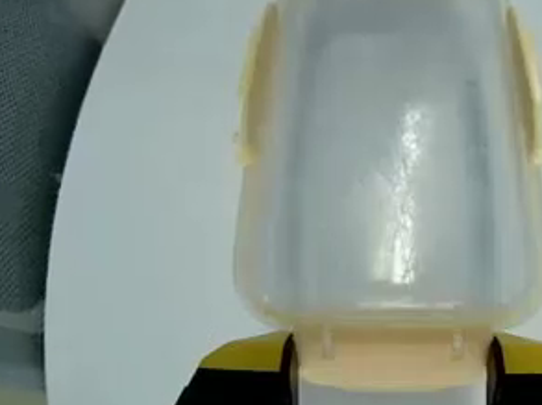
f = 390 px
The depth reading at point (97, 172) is 25.4 cm.
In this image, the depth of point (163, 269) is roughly 22.2 cm.
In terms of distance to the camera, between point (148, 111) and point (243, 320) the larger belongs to point (148, 111).
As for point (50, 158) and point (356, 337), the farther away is point (50, 158).
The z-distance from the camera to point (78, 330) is 22.9 cm.
